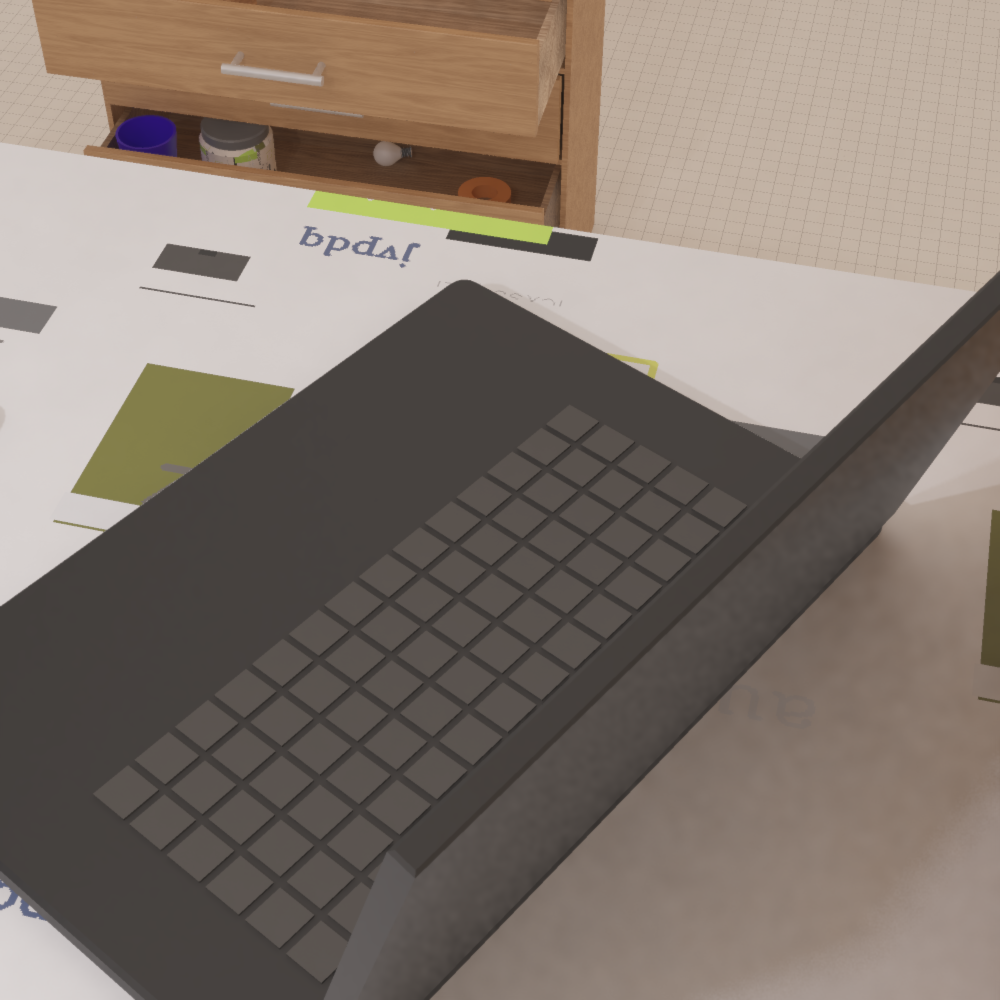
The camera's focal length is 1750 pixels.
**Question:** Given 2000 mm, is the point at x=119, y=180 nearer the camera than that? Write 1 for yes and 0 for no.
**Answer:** 1

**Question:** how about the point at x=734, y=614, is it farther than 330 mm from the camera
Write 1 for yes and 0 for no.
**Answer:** 1

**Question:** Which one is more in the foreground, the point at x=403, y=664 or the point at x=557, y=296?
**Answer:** point at x=403, y=664

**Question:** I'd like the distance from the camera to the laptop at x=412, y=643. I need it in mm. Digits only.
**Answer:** 654

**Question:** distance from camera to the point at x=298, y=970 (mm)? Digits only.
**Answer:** 560

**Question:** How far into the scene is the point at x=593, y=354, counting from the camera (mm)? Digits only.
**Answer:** 771

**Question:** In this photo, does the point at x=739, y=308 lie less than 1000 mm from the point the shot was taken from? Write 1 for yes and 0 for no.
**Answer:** 1

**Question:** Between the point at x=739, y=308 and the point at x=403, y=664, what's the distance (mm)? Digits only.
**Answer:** 266

